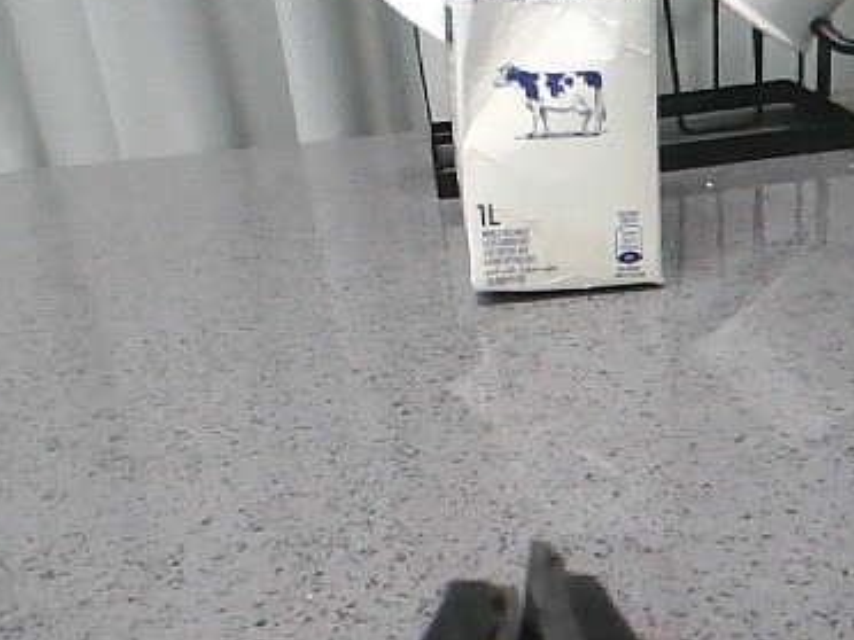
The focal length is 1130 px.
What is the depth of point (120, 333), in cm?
44.3
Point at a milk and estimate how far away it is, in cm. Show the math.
Location: (552, 8)
Opposite edges: (453, 93), (655, 85)
Apparent span = √((655 - 453)² + (93 - 85)²) = 202 px
Actual span ≈ 7.1 cm
Distance = focal length · actual span / apparent span = 1130 · 7.1 / 202 = 39.7 cm
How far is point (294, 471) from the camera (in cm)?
32.4
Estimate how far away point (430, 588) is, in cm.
26.5
